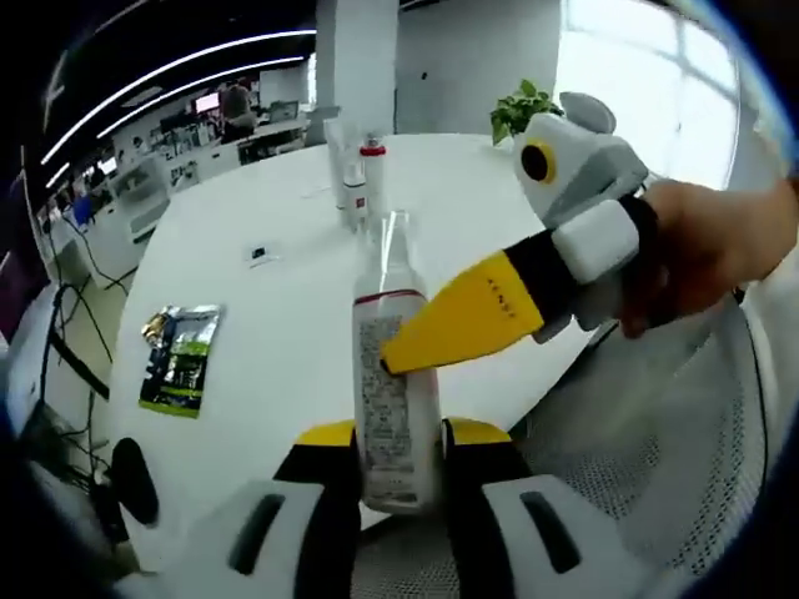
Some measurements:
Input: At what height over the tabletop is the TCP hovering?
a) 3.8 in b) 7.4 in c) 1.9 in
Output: a
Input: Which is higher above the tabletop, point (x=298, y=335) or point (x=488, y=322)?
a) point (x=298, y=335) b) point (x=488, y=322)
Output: b
